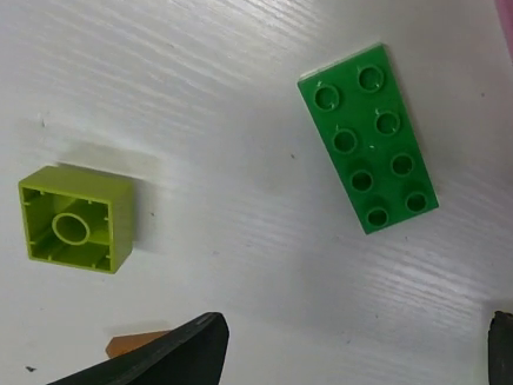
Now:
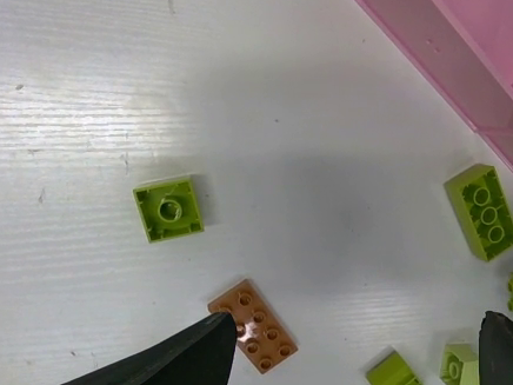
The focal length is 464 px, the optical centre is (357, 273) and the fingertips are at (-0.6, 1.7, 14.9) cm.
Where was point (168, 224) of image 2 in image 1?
[64, 245]
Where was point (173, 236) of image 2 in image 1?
[67, 263]
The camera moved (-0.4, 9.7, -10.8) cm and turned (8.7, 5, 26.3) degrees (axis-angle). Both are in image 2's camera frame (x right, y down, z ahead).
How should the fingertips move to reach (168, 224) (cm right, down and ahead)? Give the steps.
Match in image 1: (64, 245)
Lens distortion: small
Without the rotation = (64, 245) rotated by (-8.7, -5, -26.3) degrees = (33, 468)
Shift in y = 468 - 224 = 244 px
Pixels from centre = 468 - 273 = 195 px
Depth = (focal length * move down - pixels from centre * move ahead) / shift = (464 * 9.7 - 195 * (-10.8)) / 244 = (4500.8 - (-2106)) / 244 = 6606.8 / 244 = 27.1 cm
Right of the camera: about -11.2 cm
Down from the camera: about -2.9 cm
Offset = (right, down, depth) - fingertips = (-11.2, -2.9, 27.1) - (-0.6, 1.7, 14.9) = (-10.6, -4.6, 12.2) cm
If I closed now, would that point be between the fingertips? no
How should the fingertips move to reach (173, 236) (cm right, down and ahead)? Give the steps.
Match in image 1: (67, 263)
Lens distortion: small
Without the rotation = (67, 263) rotated by (-8.7, -5, -26.3) degrees = (44, 485)
Shift in y = 485 - 236 = 249 px
Pixels from centre = 485 - 273 = 212 px
Depth = (focal length * move down - pixels from centre * move ahead) / shift = (464 * 9.7 - 212 * (-10.8)) / 249 = (4500.8 - (-2289.6)) / 249 = 6790.4 / 249 = 27.3 cm
Right of the camera = (x - centre x) * depth / focal length = (173 - 357) * 27.3 / 464 = -10.8 cm
Down from the camera = (y - centre y) * depth / focal length = (236 - 273) * 27.3 / 464 = -2.2 cm
Offset = (right, down, depth) - fingertips = (-10.8, -2.2, 27.3) - (-0.6, 1.7, 14.9) = (-10.2, -3.9, 12.4) cm
If I closed now, would that point be between the fingertips? no
